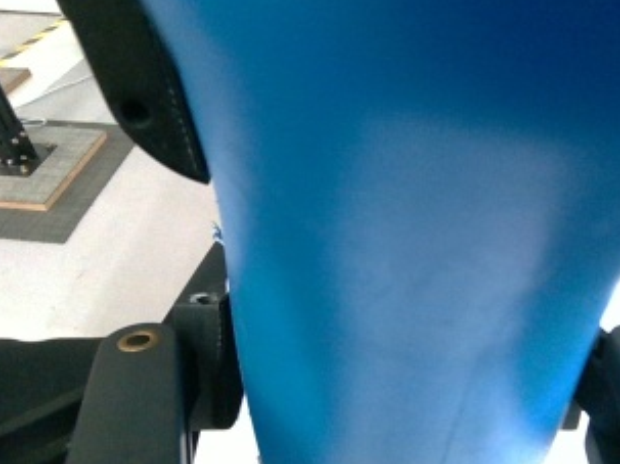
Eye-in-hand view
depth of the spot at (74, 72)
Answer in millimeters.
roughly 1986 millimeters
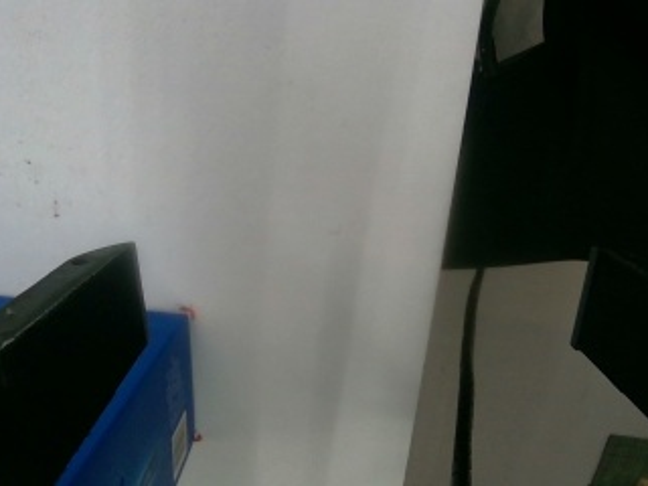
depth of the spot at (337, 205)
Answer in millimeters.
roughly 243 millimeters
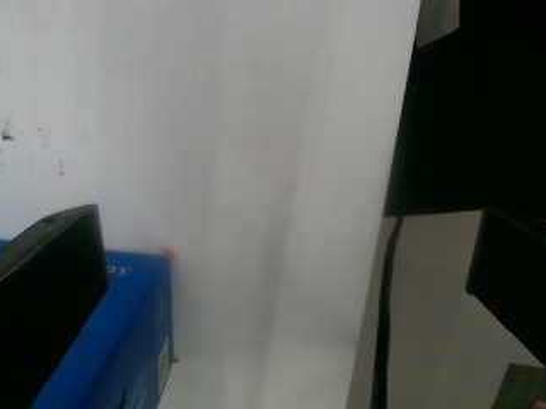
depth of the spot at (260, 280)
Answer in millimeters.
roughly 272 millimeters
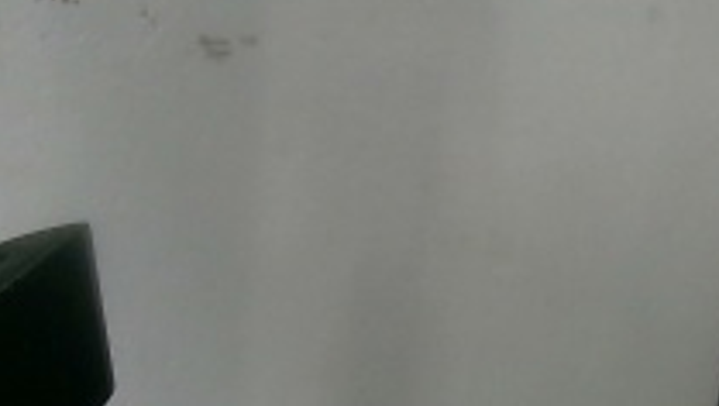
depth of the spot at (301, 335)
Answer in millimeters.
roughly 236 millimeters
